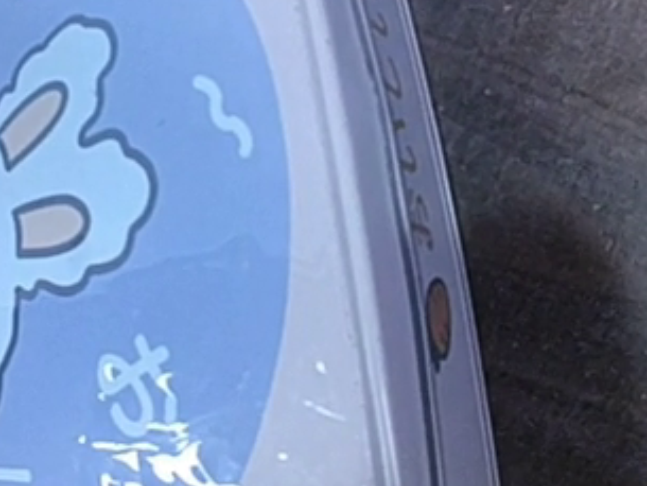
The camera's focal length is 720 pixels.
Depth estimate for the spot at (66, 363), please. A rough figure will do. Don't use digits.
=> five inches
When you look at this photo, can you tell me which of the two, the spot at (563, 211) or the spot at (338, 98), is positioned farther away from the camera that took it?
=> the spot at (563, 211)
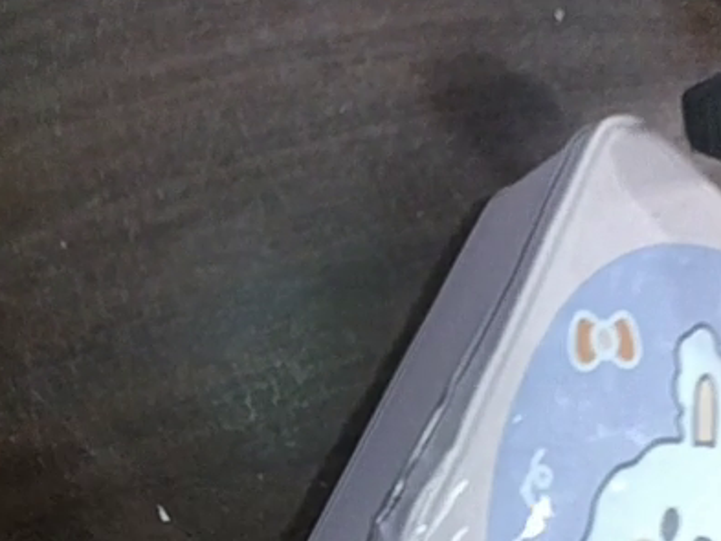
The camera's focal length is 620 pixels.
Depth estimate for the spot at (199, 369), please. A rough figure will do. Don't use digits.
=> six inches
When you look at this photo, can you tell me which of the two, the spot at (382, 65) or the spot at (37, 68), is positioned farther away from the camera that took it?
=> the spot at (382, 65)
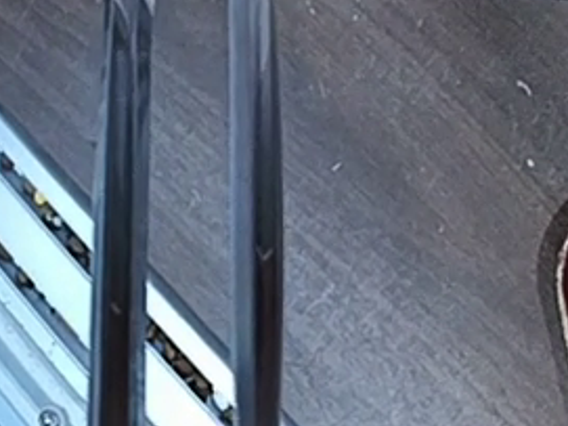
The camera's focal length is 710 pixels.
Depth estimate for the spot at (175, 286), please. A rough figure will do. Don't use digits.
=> ten inches
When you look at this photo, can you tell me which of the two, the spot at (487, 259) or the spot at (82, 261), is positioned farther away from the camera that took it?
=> the spot at (82, 261)
